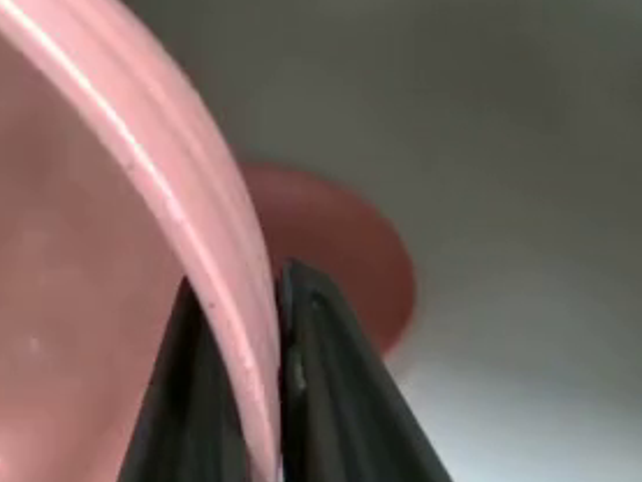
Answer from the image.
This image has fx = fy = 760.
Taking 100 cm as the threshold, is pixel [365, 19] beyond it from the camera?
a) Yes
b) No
b
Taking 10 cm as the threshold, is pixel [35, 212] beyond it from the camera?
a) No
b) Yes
b
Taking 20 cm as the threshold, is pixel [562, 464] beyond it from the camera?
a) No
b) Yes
b
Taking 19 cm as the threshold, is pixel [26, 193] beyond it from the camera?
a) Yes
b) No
b
